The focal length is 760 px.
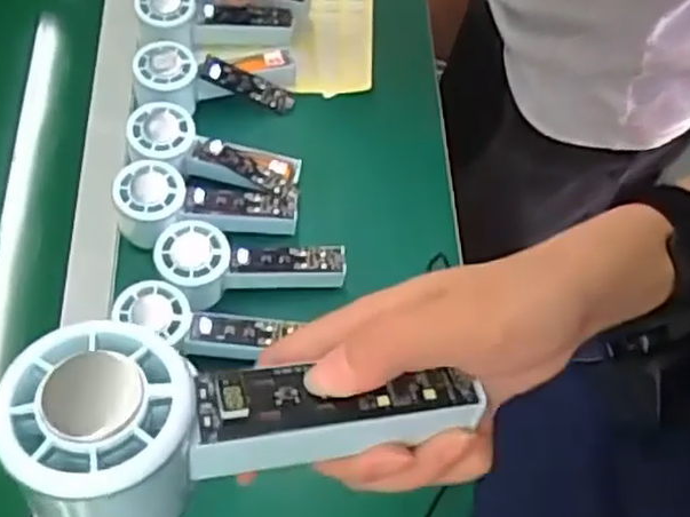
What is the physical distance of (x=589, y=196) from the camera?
758 mm

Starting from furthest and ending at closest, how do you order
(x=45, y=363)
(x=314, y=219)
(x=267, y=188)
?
(x=314, y=219), (x=267, y=188), (x=45, y=363)

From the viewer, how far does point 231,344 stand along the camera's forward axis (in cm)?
58.1

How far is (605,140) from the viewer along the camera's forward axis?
2.391ft

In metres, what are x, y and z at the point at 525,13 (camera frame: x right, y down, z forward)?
(0.172, -0.234, 0.734)

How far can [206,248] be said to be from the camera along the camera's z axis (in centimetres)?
58.8

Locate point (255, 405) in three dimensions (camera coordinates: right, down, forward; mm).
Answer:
(-28, 47, 241)

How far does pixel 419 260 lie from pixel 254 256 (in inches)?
10.45

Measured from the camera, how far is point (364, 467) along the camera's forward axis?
10.39 inches

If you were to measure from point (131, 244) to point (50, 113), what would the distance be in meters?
0.19

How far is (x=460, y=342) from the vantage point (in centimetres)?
24.5

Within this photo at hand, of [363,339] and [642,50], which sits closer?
[363,339]

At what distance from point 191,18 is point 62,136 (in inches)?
6.97

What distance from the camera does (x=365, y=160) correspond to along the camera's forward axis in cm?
76.9

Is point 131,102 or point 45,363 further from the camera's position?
point 131,102

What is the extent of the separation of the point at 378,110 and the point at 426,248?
6.54 inches

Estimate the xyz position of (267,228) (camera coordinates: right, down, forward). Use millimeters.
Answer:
(-66, -26, 647)

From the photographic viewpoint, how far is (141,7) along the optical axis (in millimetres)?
696

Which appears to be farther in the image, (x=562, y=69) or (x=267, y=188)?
(x=562, y=69)

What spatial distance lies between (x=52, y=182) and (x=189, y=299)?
26.3 centimetres

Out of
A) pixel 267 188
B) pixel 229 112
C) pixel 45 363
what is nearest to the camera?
pixel 45 363

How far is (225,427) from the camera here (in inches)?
9.22

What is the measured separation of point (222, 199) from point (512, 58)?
33.9 centimetres
